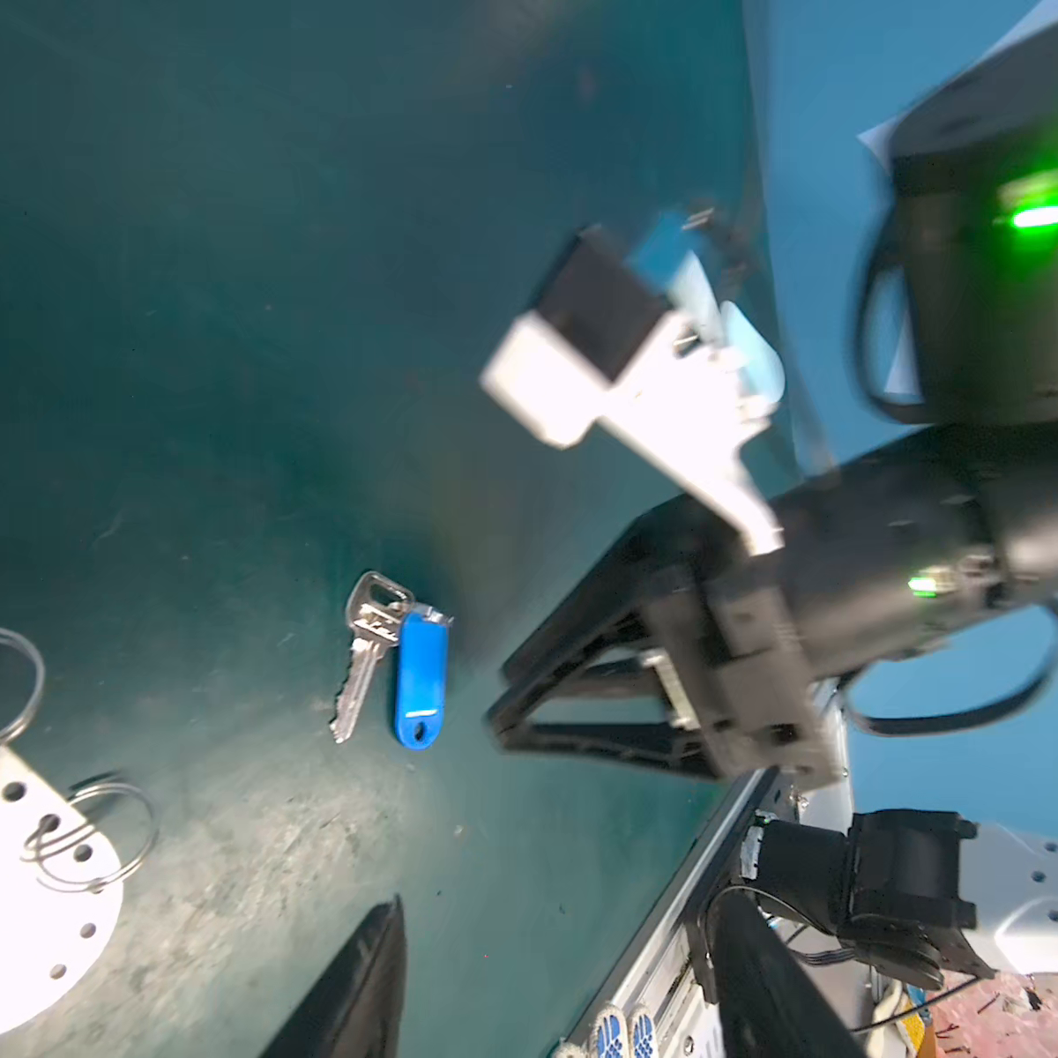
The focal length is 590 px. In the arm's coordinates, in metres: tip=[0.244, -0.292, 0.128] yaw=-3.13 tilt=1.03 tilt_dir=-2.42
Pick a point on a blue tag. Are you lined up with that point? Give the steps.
Blue tag: at (423, 648)
Where the gripper would land, going straight down: (229, 816)
Gap right in the picture ≈ 0.061 m
Gap up in the picture ≈ 0.043 m
Picture right, in the arm's axes = (cos(yaw), sin(yaw)) = (cos(-3.13), sin(-3.13)) = (-1.000, -0.012)
Picture up, in the arm's axes = (-sin(yaw), cos(yaw)) = (0.012, -1.000)
Move = gap right × picture right + gap up × picture up = 0.061 × (-1.000, -0.012) + 0.043 × (0.012, -1.000) = (-0.060, -0.044) m
Target = tip + move = (0.244, -0.292) + (-0.060, -0.044) = (0.184, -0.336) m
Distance to move = √((-0.060)² + (-0.044)²) = 0.074 m
Lined up (within 0.02 m)? 0.074 ≥ 0.02, so no
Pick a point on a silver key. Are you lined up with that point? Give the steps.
Silver key: at (376, 607)
Where the gripper would land, going straight down: (229, 816)
Gap right in the picture ≈ 0.043 m
Gap up in the picture ≈ 0.057 m
Picture right, in the arm's axes = (cos(yaw), sin(yaw)) = (cos(-3.13), sin(-3.13)) = (-1.000, -0.012)
Picture up, in the arm's axes = (-sin(yaw), cos(yaw)) = (0.012, -1.000)
Move = gap right × picture right + gap up × picture up = 0.043 × (-1.000, -0.012) + 0.057 × (0.012, -1.000) = (-0.042, -0.058) m
Target = tip + move = (0.244, -0.292) + (-0.042, -0.058) = (0.202, -0.350) m
Distance to move = √((-0.042)² + (-0.058)²) = 0.072 m
Lined up (within 0.02 m)? 0.072 ≥ 0.02, so no
